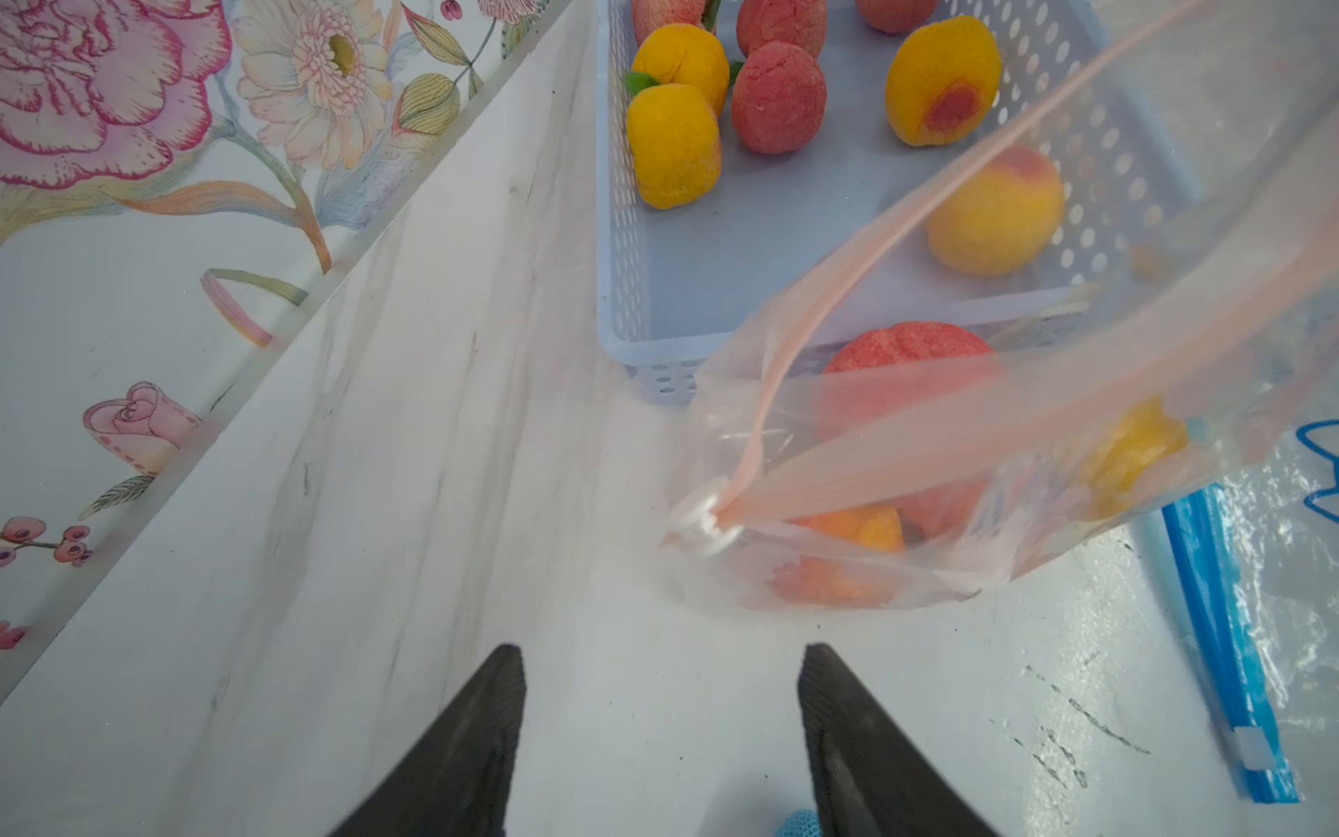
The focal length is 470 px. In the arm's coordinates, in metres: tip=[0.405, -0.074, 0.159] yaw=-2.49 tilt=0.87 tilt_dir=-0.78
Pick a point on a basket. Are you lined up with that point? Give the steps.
Basket: at (694, 266)
Going straight down, the gripper lands at: (714, 639)
Offset right in the image ≈ -0.003 m
Offset up in the image ≈ 0.204 m
Image right, in the arm's axes = (cos(yaw), sin(yaw)) = (cos(-2.49), sin(-2.49)) = (-0.795, -0.606)
Image up, in the arm's axes = (-sin(yaw), cos(yaw)) = (0.606, -0.795)
Move = offset right · image right + offset up · image up = -0.003 · (-0.795, -0.606) + 0.204 · (0.606, -0.795) = (0.126, -0.160) m
Goal = tip + move = (0.405, -0.074) + (0.126, -0.160) = (0.531, -0.234) m
Length of the move = √(0.126² + (-0.160)²) = 0.204 m
Lined up (within 0.02 m)? 0.204 ≥ 0.02, so no
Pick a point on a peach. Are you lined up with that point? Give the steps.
Peach: at (997, 219)
Going straight down, the gripper lands at: (714, 639)
Offset right in the image ≈ 0.151 m
Offset up in the image ≈ 0.180 m
Image right, in the arm's axes = (cos(yaw), sin(yaw)) = (cos(-2.49), sin(-2.49)) = (-0.795, -0.606)
Image up, in the arm's axes = (-sin(yaw), cos(yaw)) = (0.606, -0.795)
Move = offset right · image right + offset up · image up = 0.151 · (-0.795, -0.606) + 0.180 · (0.606, -0.795) = (-0.011, -0.235) m
Goal = tip + move = (0.405, -0.074) + (-0.011, -0.235) = (0.394, -0.309) m
Length of the move = √((-0.011)² + (-0.235)²) = 0.235 m
Lined up (within 0.02 m)? 0.235 ≥ 0.02, so no
